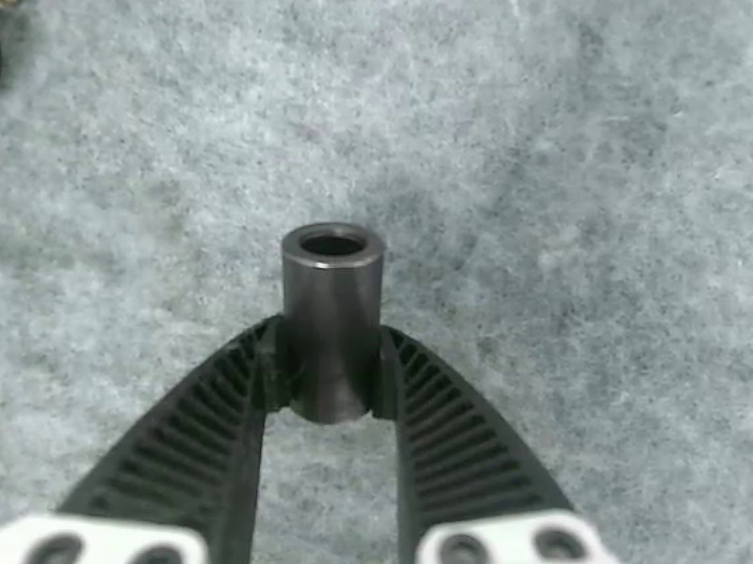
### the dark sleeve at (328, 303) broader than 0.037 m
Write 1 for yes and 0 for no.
0

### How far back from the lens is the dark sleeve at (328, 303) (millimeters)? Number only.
112

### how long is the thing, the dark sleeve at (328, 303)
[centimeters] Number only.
4.1

